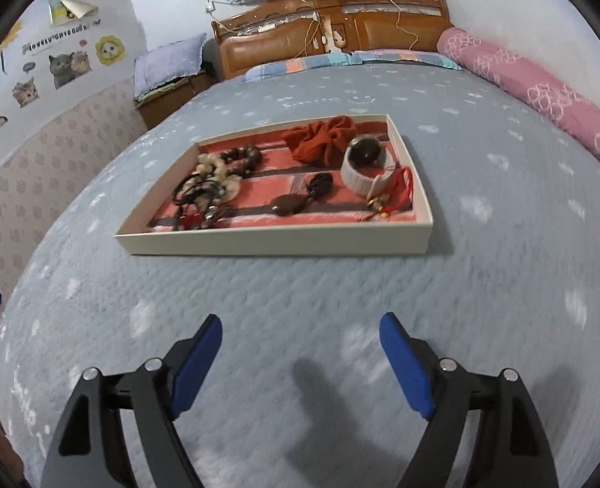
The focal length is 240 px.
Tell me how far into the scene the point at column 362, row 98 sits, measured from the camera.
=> Around 50.3 centimetres
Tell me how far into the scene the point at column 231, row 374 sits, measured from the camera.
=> Around 14.1 centimetres
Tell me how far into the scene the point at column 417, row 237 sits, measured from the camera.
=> Around 16.0 centimetres
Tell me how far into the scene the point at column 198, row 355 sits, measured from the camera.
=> Around 8.5 centimetres
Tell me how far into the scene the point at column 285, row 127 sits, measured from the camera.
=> Around 34.6 centimetres
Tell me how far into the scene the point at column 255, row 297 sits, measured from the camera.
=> Around 18.1 centimetres
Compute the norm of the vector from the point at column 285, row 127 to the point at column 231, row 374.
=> Around 33.7 centimetres
